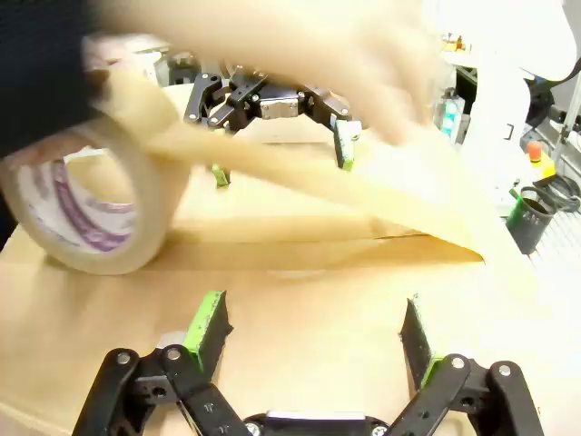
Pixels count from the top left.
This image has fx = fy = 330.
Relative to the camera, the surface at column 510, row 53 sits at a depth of 41.8 centimeters.
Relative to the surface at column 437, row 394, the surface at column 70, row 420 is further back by 2.7 centimeters.
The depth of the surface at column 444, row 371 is 8.6 centimeters.
